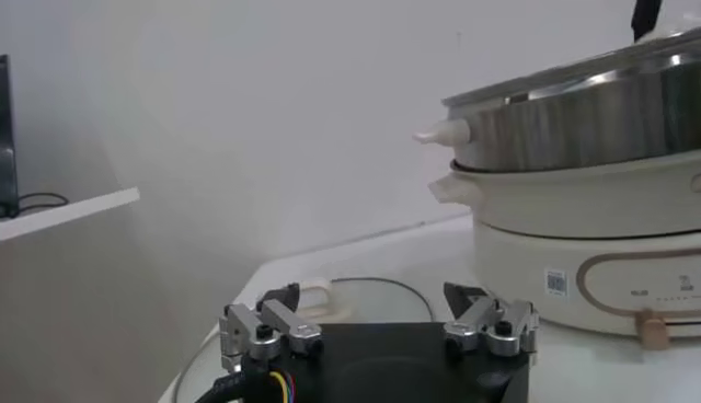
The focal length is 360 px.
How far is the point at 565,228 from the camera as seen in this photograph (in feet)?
0.921

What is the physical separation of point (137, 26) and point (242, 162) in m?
0.302

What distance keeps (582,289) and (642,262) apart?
4.7 cm

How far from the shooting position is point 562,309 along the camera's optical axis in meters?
0.300

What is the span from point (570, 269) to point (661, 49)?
0.162 m

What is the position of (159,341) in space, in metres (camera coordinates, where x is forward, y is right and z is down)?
(0.798, -0.435, 0.304)

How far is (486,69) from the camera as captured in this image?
638 mm

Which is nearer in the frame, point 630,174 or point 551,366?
point 630,174

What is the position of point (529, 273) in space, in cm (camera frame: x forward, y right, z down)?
(31.6, 15.5, 6.0)

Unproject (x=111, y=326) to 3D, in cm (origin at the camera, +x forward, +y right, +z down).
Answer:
(79.3, -54.1, 27.1)

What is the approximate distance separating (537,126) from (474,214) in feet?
0.430

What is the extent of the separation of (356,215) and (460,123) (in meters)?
0.400

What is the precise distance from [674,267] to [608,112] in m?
0.118

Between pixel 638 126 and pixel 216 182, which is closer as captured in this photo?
pixel 638 126

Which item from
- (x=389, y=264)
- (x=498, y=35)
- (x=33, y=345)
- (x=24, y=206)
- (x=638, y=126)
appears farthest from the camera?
(x=33, y=345)

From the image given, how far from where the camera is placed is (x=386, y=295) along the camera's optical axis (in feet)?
1.539

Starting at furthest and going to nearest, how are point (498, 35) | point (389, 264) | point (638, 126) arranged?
point (498, 35) → point (389, 264) → point (638, 126)

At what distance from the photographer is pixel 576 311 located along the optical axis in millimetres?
291

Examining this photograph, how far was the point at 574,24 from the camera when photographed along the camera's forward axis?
615 millimetres

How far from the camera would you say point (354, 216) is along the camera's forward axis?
71.3 centimetres

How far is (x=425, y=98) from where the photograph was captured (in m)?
0.655

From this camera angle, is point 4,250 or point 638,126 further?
point 4,250

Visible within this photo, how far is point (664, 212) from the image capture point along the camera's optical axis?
242 millimetres
